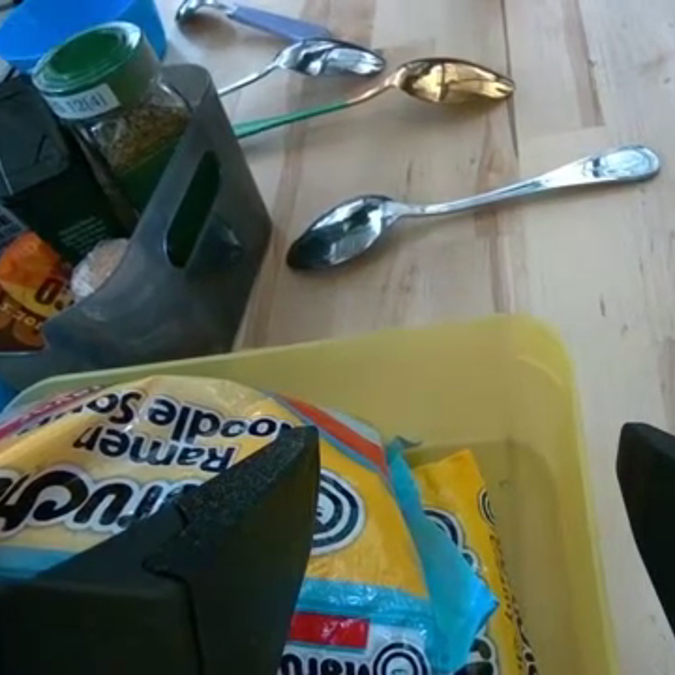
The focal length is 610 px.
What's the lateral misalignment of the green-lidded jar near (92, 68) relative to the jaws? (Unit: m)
left: 0.13 metres
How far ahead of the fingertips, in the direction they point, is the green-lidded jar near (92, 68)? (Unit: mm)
approx. 146 millimetres
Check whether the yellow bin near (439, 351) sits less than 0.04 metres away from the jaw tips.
no
